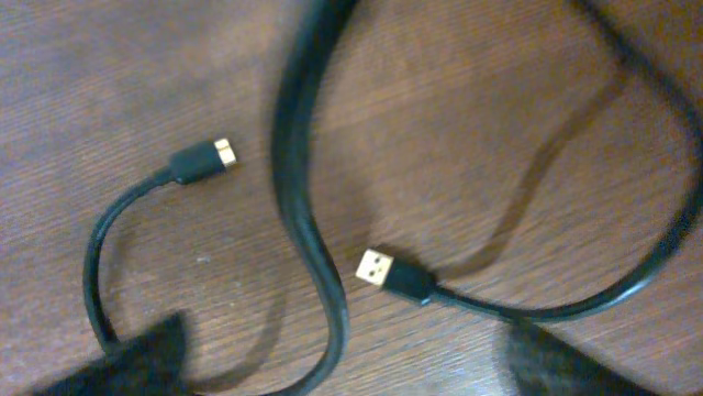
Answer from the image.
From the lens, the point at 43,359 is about 156 millimeters away.
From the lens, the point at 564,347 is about 71 millimeters away.
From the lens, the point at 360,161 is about 168 millimeters away.
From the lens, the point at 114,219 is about 165 millimeters away.
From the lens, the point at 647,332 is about 152 millimeters away.
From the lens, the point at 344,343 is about 154 millimeters away.
